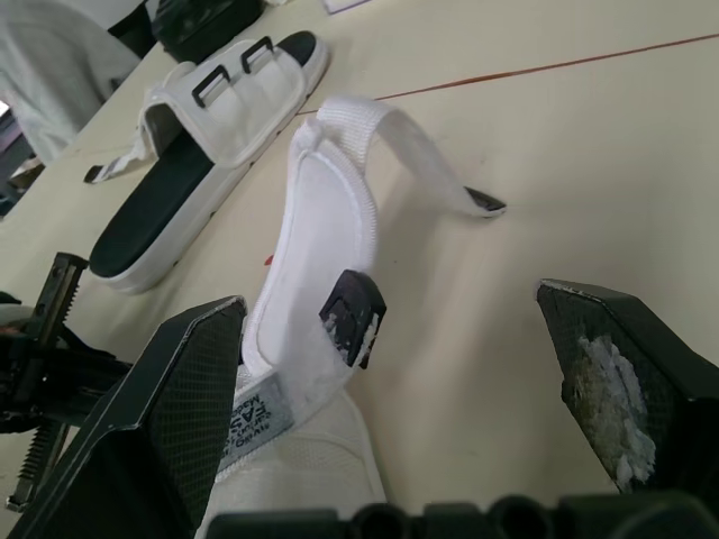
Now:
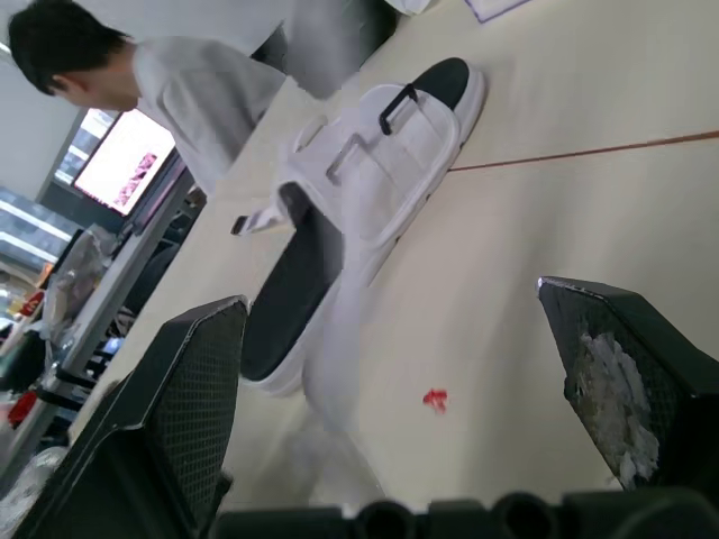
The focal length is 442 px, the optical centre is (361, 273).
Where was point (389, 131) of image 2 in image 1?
[248, 71]
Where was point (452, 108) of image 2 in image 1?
[301, 65]
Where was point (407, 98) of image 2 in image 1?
[265, 47]
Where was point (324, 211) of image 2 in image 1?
[188, 128]
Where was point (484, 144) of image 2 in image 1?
[325, 95]
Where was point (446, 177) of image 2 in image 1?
[294, 119]
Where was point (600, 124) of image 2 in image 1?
[402, 79]
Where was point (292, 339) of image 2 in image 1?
[151, 239]
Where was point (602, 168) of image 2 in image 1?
[400, 105]
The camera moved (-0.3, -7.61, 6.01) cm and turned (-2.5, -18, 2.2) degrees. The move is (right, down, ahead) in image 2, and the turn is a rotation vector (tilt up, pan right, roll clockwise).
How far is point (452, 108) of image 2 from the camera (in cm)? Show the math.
Match in image 1: (301, 65)
Lens distortion: small
Corrected for the turn = (301, 65) rotated by (2.5, 18, -2.2) degrees = (433, 40)
Parallax in y = 40 − 108 = -68 px
Pixels from centre = 40 − 273 = -233 px
Depth = (focal length × move down − pixels from centre × move ahead) / parallax = (442 × (-7.61) − (-233) × 6.01) / (-68) = (-3363.62 − (-1400.33)) / (-68) = -1963.29 / (-68) = 28.9 cm
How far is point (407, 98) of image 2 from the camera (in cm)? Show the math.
Match in image 1: (265, 47)
Lens distortion: small
Corrected for the turn = (265, 47) rotated by (2.5, 18, -2.2) degrees = (396, 28)
Parallax in y = 28 − 98 = -70 px
Pixels from centre = 28 − 273 = -245 px
Depth = (focal length × move down − pixels from centre × move ahead) / parallax = (442 × (-7.61) − (-245) × 6.01) / (-70) = (-3363.62 − (-1472.45)) / (-70) = -1891.17 / (-70) = 27.0 cm
